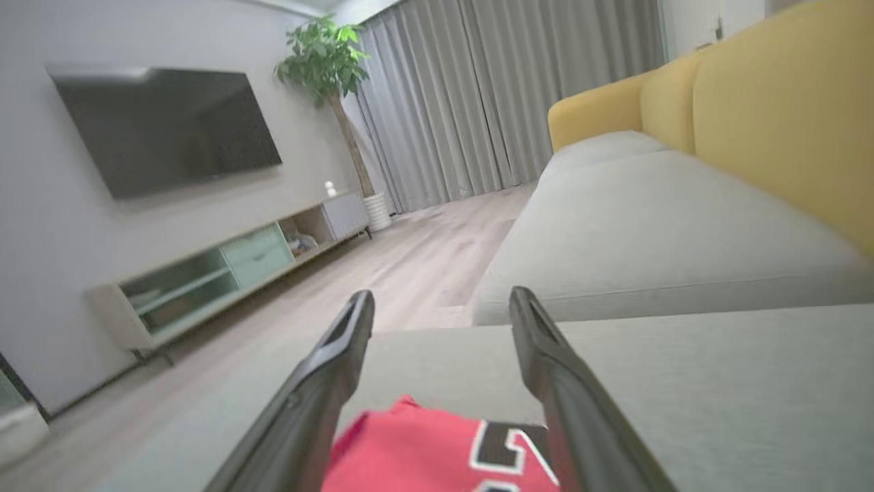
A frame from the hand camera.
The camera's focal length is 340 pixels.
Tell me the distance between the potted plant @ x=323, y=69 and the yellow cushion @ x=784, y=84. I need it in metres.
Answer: 3.3
